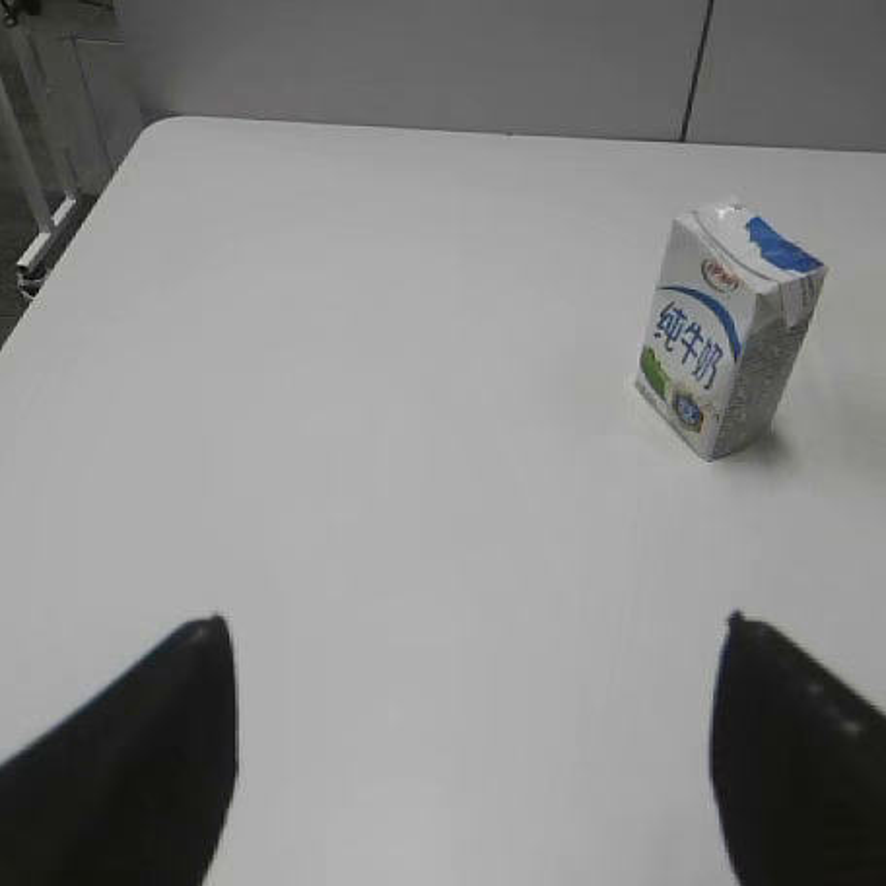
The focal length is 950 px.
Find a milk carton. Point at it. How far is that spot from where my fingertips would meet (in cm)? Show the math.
Where the fingertips would meet: at (474, 696), depth ≈ 12.0 cm
Milk carton: at (737, 286), depth ≈ 42.1 cm
Forward = object depth - fingertip depth = 42.1 - 12.0 = 30.1 cm
Right of the fingertips ≈ 12.1 cm
Down from the fingertips ≈ -10.0 cm
Straight-line distance = √(forward² + right² + down²) = √(30.1² + 12.1² + (-10.0)²) = 33.9 cm
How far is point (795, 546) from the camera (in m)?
0.442
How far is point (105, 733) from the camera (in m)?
0.088
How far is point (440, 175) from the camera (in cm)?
68.3
